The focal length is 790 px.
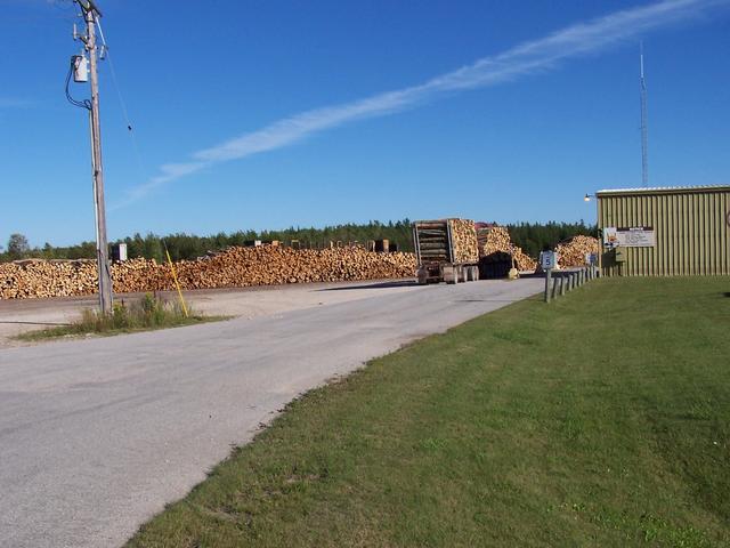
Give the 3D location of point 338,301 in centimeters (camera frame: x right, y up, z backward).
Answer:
(-100, -104, -2955)

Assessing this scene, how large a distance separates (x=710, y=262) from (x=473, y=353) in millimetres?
29138

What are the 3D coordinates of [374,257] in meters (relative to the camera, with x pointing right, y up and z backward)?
(0.65, 1.11, -52.91)

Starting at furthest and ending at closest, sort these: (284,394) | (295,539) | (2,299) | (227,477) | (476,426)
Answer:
1. (2,299)
2. (284,394)
3. (476,426)
4. (227,477)
5. (295,539)

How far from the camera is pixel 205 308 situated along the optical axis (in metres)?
28.8

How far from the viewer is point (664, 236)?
38250mm

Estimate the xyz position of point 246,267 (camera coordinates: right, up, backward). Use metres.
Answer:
(-7.48, 0.40, -50.16)

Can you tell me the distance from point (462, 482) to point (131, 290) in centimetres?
4721

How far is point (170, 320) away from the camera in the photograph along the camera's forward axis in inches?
878

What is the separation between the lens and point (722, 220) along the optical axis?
37.5 metres

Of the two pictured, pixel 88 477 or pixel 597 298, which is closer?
pixel 88 477

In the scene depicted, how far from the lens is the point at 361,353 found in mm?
13625

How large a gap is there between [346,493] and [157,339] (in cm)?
1229

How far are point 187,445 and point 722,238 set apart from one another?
35.7 meters

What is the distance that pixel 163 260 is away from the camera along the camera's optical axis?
187 feet

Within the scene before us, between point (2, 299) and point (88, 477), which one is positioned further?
point (2, 299)

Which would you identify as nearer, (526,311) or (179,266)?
(526,311)

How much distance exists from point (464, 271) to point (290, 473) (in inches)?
1416

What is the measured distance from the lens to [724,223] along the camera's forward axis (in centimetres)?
3750

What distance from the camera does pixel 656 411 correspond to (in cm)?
827

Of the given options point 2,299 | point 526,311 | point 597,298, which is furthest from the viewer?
point 2,299

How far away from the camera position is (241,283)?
49906mm

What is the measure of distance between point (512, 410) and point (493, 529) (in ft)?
11.3
